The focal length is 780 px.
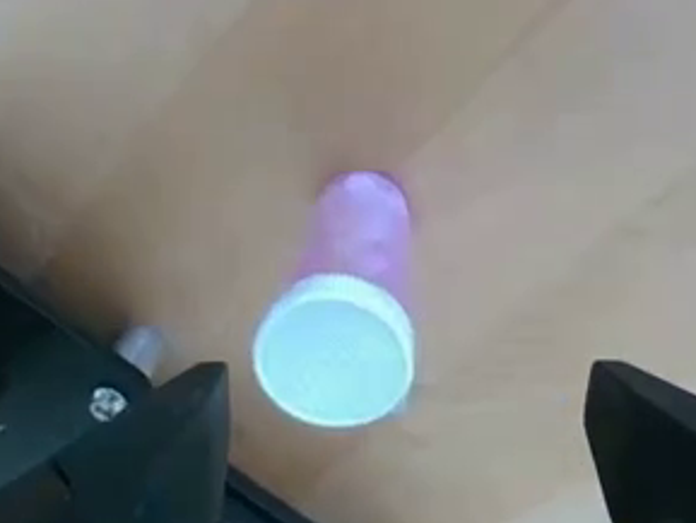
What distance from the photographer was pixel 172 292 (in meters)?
0.20

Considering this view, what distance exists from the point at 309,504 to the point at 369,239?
0.372ft

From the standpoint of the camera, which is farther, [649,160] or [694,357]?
[694,357]

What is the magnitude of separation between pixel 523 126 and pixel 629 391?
92mm

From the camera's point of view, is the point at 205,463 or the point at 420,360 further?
the point at 420,360

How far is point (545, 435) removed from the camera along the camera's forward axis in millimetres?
210

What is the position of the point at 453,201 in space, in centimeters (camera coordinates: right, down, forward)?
(2.4, -1.4, 18.1)

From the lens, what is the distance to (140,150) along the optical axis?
18.2cm

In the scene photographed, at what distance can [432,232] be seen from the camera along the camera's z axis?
0.18m

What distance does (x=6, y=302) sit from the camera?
175mm

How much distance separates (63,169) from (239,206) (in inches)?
1.71

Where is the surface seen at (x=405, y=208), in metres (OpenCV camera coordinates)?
(0.013, -0.012, 0.180)

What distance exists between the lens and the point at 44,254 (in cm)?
19.8

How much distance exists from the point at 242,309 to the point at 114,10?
0.08m

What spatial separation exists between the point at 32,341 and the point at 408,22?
110 mm

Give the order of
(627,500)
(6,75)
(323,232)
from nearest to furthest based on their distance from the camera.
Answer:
(627,500)
(323,232)
(6,75)

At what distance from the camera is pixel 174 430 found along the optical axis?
81 mm

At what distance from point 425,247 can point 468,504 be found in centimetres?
8.4

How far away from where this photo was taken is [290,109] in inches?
6.85

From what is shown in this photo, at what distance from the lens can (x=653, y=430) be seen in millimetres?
84

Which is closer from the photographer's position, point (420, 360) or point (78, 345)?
point (78, 345)

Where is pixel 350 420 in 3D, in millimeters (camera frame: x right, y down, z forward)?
(0, 27, 134)

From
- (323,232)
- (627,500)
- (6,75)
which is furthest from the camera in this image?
(6,75)
